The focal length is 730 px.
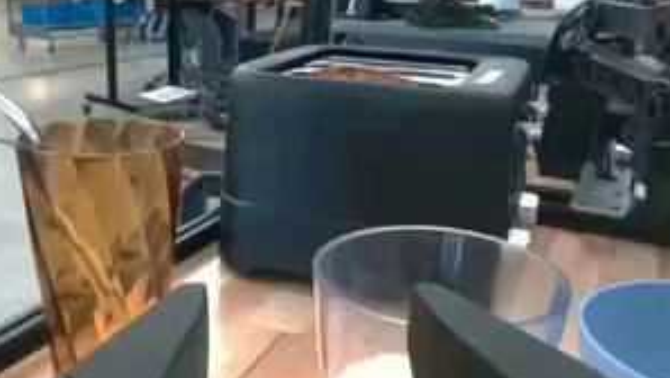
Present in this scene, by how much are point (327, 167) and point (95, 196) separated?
21.5 cm

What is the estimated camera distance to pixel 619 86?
786mm

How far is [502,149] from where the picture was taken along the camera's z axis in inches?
20.72

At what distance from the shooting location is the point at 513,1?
1.531 meters

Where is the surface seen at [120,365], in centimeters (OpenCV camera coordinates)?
(-2.2, 1.8, 7.4)

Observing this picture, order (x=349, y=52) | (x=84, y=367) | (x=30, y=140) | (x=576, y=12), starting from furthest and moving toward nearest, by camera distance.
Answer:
(x=576, y=12) → (x=349, y=52) → (x=30, y=140) → (x=84, y=367)

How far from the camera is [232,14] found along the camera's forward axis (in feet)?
16.009

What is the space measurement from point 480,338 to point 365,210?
0.452 metres

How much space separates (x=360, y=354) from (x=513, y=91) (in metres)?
0.342

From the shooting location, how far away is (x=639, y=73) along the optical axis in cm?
72.3

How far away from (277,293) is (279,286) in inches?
0.53

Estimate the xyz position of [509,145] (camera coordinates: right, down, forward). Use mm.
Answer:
(120, -31, 530)

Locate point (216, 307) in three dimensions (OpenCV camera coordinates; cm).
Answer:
(-8.9, 8.8, 53.7)

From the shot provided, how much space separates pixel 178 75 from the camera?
5.006m

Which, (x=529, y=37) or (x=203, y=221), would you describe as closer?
(x=203, y=221)

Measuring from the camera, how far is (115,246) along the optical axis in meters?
0.370

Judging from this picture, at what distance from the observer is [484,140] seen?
520 mm

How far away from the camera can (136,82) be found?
16.882ft

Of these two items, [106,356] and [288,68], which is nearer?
[106,356]

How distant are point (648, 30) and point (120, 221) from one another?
580mm

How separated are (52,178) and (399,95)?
0.255 m

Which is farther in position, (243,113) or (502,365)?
(243,113)

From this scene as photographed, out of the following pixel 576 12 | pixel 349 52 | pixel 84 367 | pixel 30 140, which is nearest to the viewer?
pixel 84 367
